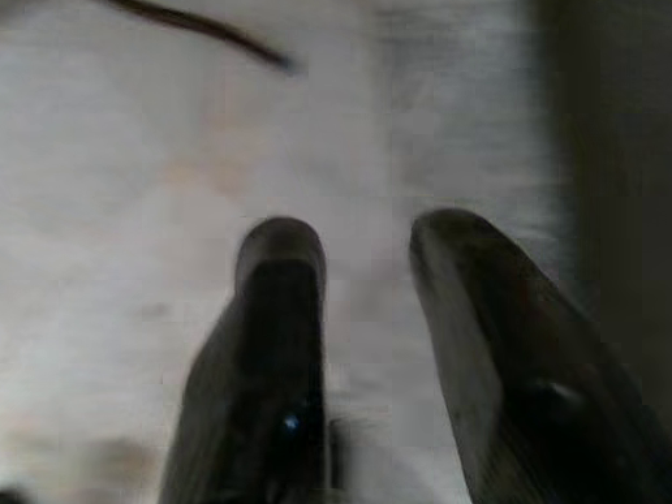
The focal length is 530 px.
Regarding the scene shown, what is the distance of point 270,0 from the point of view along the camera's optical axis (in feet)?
2.635

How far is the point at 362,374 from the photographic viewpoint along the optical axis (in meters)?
0.631

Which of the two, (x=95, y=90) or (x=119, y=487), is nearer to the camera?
(x=119, y=487)

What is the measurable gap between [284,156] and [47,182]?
0.340 m

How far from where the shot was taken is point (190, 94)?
0.763 metres

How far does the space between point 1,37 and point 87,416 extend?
591mm

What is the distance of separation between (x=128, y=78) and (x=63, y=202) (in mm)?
207

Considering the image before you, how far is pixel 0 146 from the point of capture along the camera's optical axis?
0.743m

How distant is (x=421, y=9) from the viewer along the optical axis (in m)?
0.819

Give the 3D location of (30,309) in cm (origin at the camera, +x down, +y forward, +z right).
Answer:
(7.2, 64.2, -38.2)

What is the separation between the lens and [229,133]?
75.3 centimetres

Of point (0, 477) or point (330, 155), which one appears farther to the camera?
point (330, 155)

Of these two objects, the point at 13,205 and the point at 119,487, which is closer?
the point at 119,487

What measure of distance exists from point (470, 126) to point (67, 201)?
58.8 cm

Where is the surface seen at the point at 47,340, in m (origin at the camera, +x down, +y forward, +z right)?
(0.108, 0.622, -0.350)

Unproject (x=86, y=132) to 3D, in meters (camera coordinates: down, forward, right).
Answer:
(-0.174, 0.750, -0.362)

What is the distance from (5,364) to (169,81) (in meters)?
0.442

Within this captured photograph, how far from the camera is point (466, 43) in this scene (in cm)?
81.1

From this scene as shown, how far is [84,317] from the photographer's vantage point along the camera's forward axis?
64.0 centimetres

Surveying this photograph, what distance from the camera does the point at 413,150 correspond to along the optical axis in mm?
768

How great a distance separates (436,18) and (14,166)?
2.180 ft
